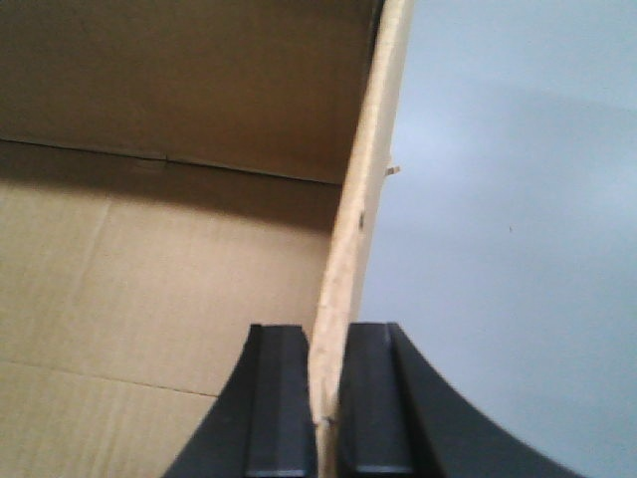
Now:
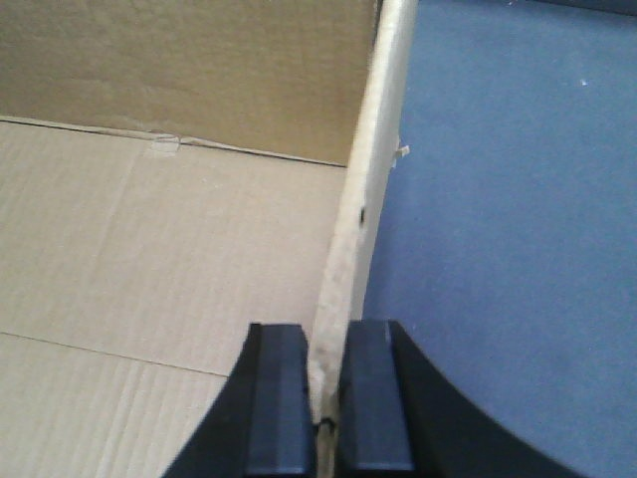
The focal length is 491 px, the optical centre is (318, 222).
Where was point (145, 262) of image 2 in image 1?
[132, 281]
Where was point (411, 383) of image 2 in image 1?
on the gripper
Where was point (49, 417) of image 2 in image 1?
[32, 445]
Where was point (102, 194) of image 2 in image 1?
[86, 211]
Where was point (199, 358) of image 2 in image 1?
[189, 381]
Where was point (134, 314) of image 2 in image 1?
[121, 335]
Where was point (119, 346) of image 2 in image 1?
[106, 369]
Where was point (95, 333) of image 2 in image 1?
[80, 355]
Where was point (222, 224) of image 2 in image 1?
[212, 242]
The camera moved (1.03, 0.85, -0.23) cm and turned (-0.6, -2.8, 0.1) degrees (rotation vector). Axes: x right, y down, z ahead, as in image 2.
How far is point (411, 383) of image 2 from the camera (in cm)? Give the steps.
In image 1: it moves with the camera, so can't triangulate
Depth ≈ 8.4 cm
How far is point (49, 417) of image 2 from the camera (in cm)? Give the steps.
In image 1: (32, 445)
Lens distortion: small
Without the rotation = (32, 445) rotated by (0.6, 2.8, -0.1) degrees = (65, 433)
Shift in x = 65 - 49 = 16 px
Pixels from centre = 65 - 318 = -253 px
Depth = (focal length × move right - pixels from centre × move ahead) / shift = (491 × 1.03 - (-253) × (-0.23)) / 16 = (505.73 - 58.19) / 16 = 447.54 / 16 = 28.0 cm
